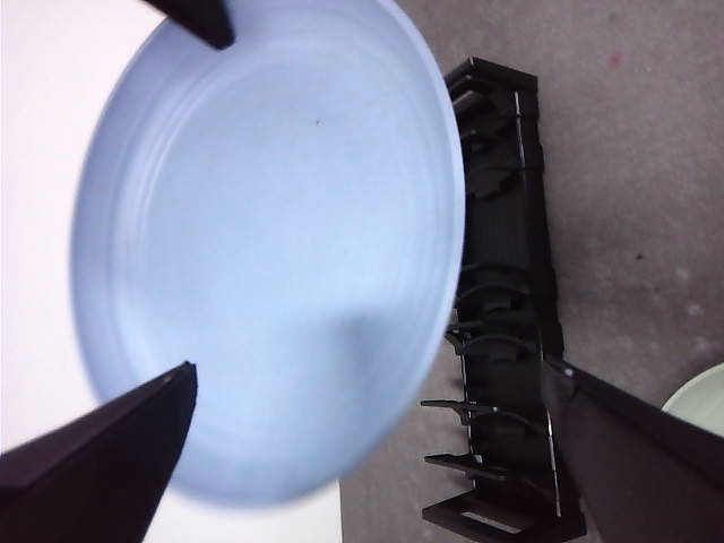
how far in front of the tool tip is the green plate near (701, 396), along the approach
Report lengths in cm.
16.4cm ahead.
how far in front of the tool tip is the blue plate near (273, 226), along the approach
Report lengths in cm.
10.4cm ahead.
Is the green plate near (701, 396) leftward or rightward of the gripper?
Right, I think.
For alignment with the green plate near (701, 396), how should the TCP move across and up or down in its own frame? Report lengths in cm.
The sideways and vertical offset from the gripper's axis to the green plate near (701, 396) is 21.0cm to the right and 11.7cm down.
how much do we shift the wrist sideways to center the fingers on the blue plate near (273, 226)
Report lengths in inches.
1.7in to the left to line up with the blue plate near (273, 226).
